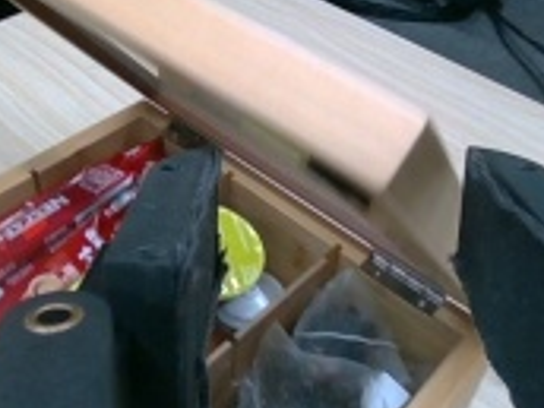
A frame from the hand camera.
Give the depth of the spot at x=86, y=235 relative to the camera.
312 millimetres

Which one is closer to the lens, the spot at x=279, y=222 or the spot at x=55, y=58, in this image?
The spot at x=279, y=222

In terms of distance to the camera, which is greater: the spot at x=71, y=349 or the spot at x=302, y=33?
The spot at x=302, y=33

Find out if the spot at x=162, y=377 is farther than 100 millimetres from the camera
No

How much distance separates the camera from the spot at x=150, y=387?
75 millimetres

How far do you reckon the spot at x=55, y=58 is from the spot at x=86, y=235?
277 millimetres

